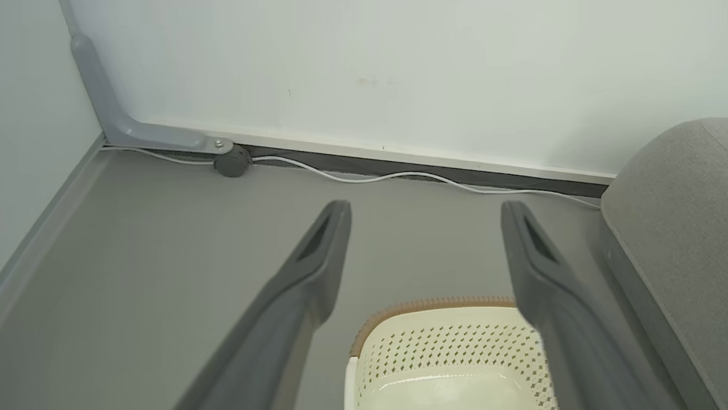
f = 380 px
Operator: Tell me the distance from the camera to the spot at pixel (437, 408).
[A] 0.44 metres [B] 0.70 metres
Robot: A
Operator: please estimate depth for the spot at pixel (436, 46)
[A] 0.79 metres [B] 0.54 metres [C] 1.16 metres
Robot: B
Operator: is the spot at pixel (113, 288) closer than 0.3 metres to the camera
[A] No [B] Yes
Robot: A
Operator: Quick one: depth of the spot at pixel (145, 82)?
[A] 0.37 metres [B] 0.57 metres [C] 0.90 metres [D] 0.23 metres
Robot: B
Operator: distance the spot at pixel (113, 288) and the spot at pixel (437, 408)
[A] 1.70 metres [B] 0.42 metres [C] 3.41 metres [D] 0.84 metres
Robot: B
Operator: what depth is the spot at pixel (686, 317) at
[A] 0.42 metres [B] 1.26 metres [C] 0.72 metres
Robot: A
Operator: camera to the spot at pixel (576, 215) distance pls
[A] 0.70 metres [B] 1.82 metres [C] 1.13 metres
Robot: A
